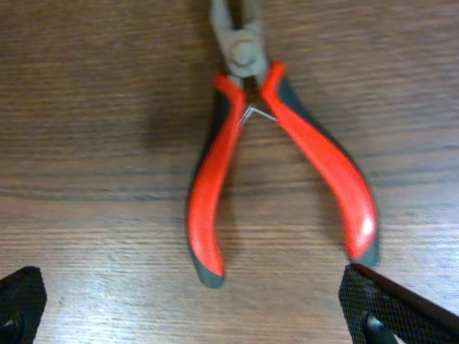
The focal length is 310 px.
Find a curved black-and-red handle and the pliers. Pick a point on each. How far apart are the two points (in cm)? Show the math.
Curved black-and-red handle: pixel (218, 150), depth ≈ 11.5 cm
Pliers: pixel (242, 44), depth ≈ 10.3 cm
Gap in the image plane ≈ 3.5 cm
Depth gap = 11.5 - 10.3 = 1.2 cm
Straight-line distance = √(gap in the image plane² + depth gap²) = √(3.5² + 1.2²) = 3.7 cm
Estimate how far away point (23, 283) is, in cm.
8.4
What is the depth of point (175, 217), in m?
0.134
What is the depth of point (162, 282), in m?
0.144
